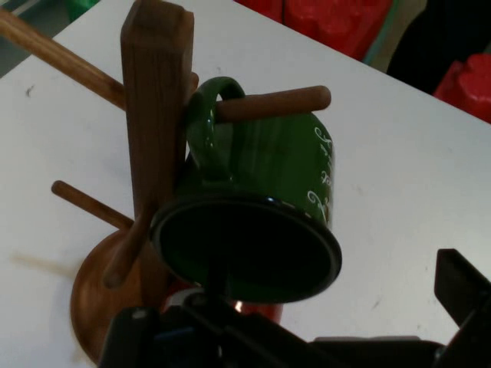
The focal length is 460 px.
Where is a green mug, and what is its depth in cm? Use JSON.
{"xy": [248, 218], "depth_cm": 25.4}
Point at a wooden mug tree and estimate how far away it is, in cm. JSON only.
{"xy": [121, 275], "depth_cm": 20.4}
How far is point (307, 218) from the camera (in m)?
0.193
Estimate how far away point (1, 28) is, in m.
0.181
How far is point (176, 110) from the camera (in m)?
0.191
